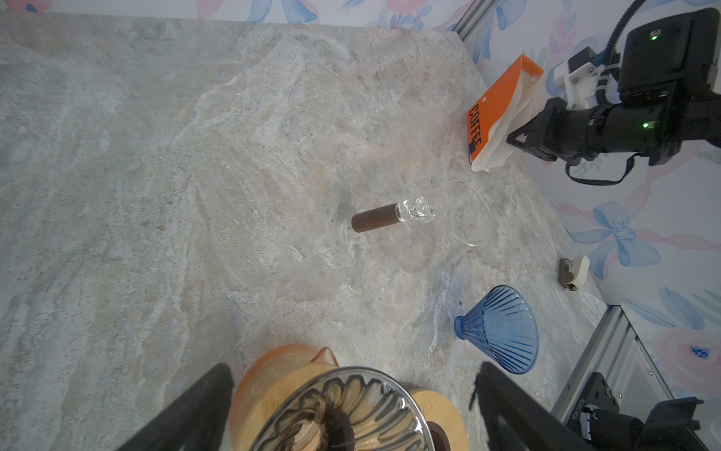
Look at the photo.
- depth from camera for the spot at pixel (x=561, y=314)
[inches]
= 19.2
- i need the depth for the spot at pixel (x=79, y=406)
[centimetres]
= 19.6
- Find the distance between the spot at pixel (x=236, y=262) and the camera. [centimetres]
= 27.2
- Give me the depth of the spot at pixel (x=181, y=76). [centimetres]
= 30.5
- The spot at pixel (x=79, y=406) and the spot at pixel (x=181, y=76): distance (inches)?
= 12.6
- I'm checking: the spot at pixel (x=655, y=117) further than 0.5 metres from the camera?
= no
